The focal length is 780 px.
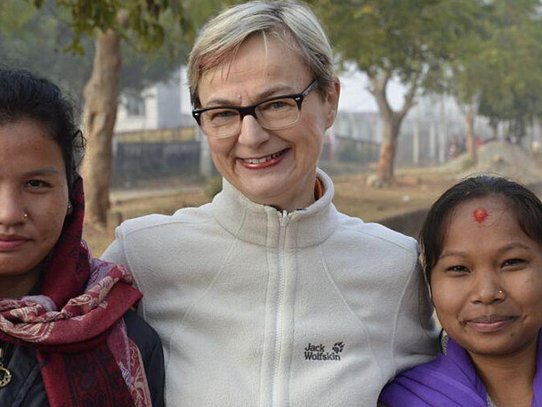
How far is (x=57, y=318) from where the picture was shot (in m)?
1.73

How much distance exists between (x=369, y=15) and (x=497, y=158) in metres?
19.4

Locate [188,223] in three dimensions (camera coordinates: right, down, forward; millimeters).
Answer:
(-237, 56, 2238)

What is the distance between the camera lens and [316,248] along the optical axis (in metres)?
2.19

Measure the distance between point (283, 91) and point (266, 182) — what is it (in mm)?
244

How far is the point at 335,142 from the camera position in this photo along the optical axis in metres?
36.2

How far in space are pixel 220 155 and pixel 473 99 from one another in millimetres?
33141

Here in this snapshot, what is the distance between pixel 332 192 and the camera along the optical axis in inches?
90.2

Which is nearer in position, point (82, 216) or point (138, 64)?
point (82, 216)

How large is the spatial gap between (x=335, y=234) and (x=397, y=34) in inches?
445

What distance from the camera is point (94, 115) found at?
10.9 m

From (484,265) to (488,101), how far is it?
2975 centimetres

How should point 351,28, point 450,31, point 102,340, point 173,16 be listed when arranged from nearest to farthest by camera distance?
1. point 102,340
2. point 173,16
3. point 351,28
4. point 450,31

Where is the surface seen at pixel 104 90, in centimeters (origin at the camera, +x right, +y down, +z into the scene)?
(-232, -157, 1086)

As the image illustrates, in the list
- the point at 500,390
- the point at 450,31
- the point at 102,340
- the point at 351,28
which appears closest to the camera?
the point at 102,340

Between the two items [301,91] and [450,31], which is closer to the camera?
[301,91]

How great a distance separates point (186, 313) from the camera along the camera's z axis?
213cm

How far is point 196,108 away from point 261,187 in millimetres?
288

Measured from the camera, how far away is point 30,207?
5.82 feet

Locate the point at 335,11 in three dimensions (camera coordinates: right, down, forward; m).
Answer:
(0.88, -2.63, 10.66)

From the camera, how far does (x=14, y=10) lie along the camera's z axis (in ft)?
40.5

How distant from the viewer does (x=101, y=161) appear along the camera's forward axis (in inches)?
433

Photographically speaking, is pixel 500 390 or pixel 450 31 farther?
pixel 450 31
